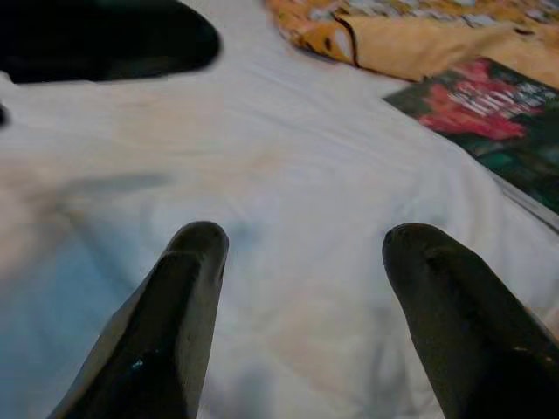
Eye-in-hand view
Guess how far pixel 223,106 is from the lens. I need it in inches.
Depth: 12.9 inches.
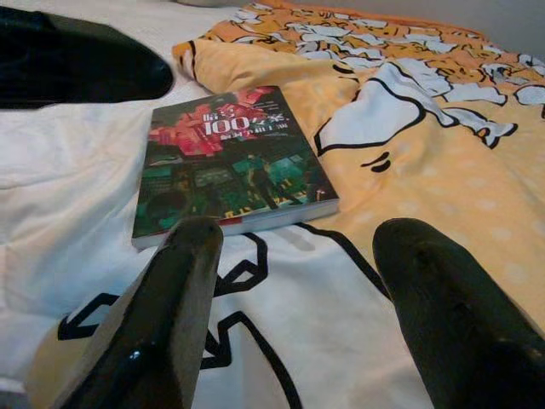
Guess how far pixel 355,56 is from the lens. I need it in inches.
Depth: 26.4 inches.
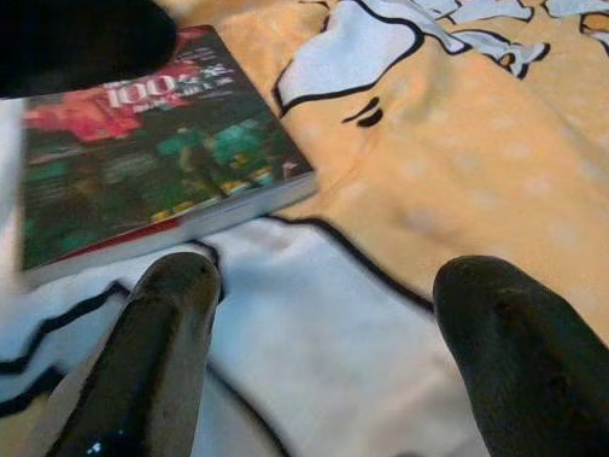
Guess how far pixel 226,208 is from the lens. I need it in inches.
Depth: 8.7 inches.
